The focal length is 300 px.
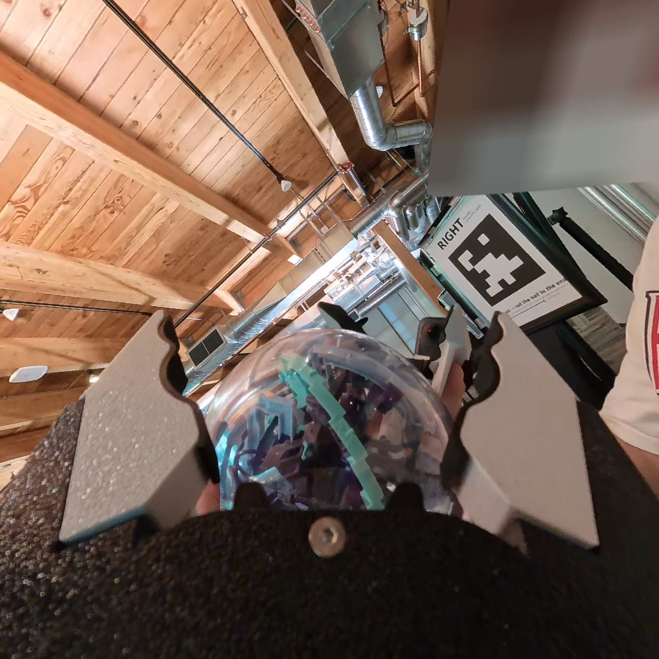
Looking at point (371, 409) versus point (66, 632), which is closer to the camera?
point (66, 632)

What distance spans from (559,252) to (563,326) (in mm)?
158

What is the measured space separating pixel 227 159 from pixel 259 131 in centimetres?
39.1

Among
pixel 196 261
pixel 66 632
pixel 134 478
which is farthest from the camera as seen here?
pixel 196 261

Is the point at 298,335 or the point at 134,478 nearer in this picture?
the point at 134,478

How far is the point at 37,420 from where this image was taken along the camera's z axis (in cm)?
400.8

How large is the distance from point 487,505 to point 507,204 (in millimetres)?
610

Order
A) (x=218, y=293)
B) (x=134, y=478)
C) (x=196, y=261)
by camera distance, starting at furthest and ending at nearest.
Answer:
(x=218, y=293) → (x=196, y=261) → (x=134, y=478)

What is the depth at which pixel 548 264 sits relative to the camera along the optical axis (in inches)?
20.99

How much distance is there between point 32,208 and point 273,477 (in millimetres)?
3193

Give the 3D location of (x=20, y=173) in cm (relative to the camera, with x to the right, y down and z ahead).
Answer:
(-208.2, -104.9, 203.4)

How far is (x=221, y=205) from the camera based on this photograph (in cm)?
292.5

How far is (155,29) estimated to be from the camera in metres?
1.833

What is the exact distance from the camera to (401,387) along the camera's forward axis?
17.2 centimetres

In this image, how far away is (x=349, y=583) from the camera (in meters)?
0.045

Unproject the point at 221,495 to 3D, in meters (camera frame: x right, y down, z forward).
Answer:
(-0.055, 0.085, 0.153)

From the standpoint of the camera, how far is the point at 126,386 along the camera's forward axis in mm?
84

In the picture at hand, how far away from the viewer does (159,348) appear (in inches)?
3.89

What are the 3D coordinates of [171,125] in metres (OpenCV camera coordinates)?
(-1.222, -1.570, 2.328)

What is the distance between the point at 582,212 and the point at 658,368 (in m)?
4.008

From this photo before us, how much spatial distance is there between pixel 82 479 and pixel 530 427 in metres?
0.101

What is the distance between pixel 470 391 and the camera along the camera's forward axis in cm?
26.4

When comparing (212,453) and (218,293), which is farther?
(218,293)
